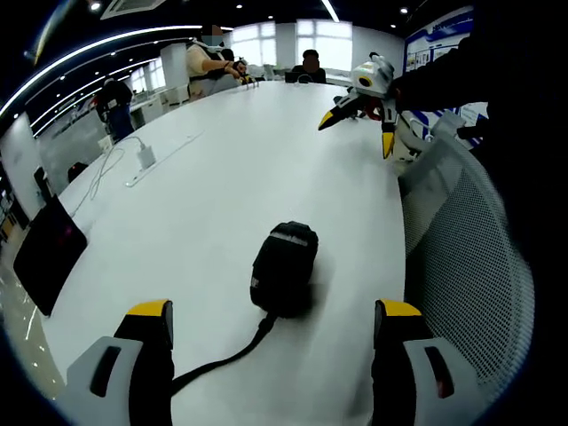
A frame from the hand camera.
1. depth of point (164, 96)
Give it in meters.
3.957
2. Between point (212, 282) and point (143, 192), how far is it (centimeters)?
30.2
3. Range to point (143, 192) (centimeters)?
35.1
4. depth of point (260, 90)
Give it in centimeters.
115.7
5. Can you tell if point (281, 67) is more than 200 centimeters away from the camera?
Yes.
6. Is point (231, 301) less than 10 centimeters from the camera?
No.
